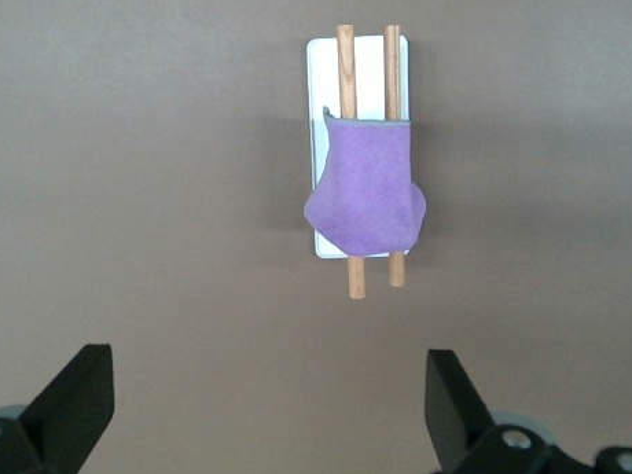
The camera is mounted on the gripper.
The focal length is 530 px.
Distance from the fingertips to the purple towel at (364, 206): 311 mm.
